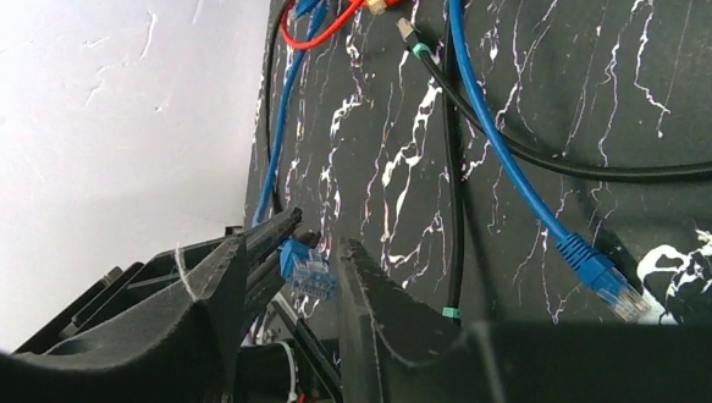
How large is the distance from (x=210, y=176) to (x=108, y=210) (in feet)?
0.486

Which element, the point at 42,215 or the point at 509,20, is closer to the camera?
the point at 509,20

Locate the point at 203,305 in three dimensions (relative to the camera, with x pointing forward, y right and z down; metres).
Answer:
(0.094, -0.028, 0.019)

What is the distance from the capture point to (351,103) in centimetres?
46.8

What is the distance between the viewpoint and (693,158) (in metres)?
0.214

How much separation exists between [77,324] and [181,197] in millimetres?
566

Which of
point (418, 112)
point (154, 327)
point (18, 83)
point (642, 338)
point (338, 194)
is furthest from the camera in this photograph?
point (18, 83)

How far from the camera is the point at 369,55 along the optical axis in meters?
0.441

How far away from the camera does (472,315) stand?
0.323 m

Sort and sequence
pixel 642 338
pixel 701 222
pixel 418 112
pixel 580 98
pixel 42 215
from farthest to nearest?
1. pixel 42 215
2. pixel 418 112
3. pixel 580 98
4. pixel 701 222
5. pixel 642 338

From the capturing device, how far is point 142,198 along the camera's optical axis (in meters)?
0.722

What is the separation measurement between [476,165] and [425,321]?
24.5 cm

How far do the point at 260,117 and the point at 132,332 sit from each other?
628 mm

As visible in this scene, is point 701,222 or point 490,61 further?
point 490,61

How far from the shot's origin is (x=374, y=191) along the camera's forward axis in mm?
427

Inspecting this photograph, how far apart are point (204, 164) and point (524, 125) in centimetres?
55.0

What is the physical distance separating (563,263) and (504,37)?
13.0 centimetres

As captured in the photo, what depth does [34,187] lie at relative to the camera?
2.147 feet

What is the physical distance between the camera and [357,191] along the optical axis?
17.89 inches

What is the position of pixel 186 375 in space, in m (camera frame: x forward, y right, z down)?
(0.083, -0.027, 0.028)

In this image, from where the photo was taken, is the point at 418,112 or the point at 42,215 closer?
the point at 418,112

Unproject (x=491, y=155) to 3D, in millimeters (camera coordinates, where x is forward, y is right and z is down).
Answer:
(312, 78, -27)

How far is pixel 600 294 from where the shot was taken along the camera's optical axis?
0.235m
